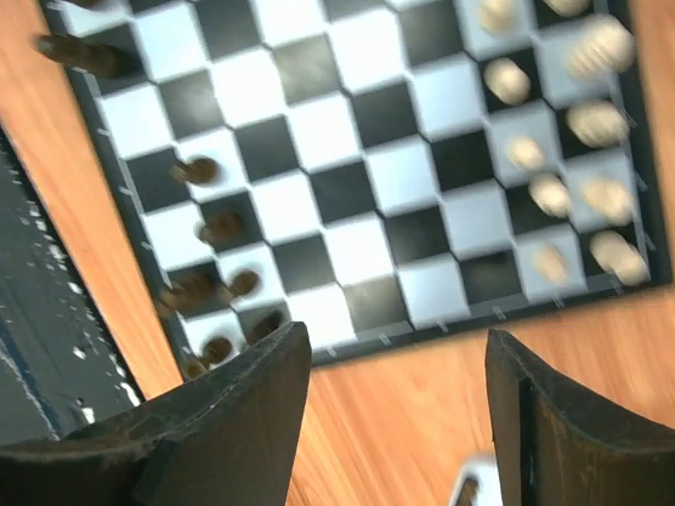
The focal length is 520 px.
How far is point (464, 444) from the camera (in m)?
0.323
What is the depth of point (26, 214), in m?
0.306
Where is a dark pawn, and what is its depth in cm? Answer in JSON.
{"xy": [68, 51], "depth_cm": 23.3}
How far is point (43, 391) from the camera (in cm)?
33.5
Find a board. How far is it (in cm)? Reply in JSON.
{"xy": [308, 83], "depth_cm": 26.1}
